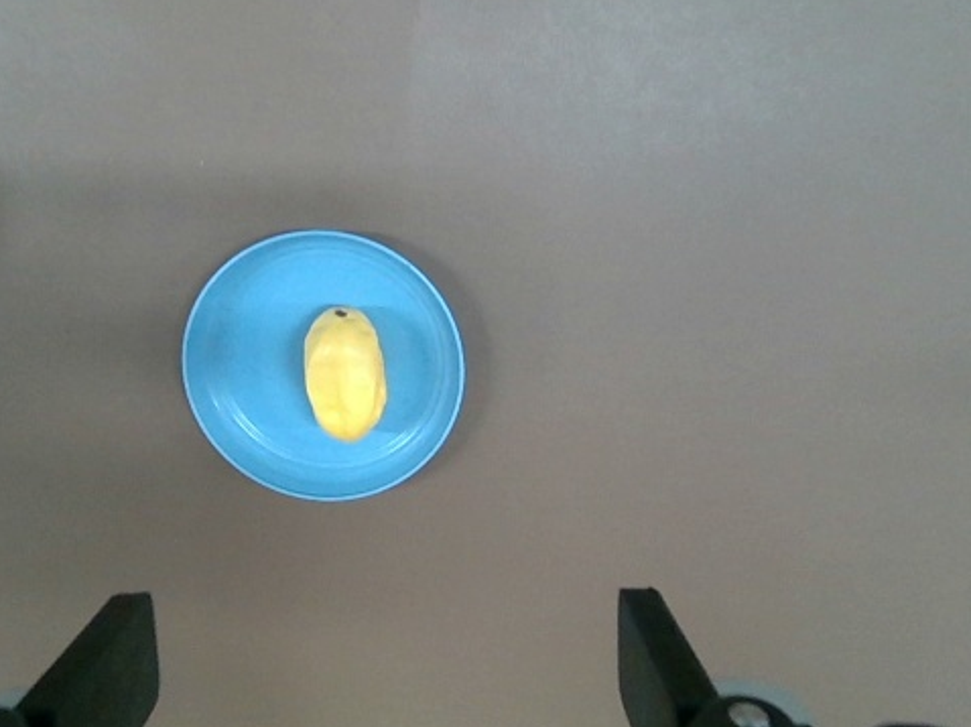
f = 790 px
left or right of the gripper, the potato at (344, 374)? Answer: Left
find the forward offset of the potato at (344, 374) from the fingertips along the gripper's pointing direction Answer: 33.6 centimeters
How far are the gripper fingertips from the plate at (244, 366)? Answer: 41.9 centimeters
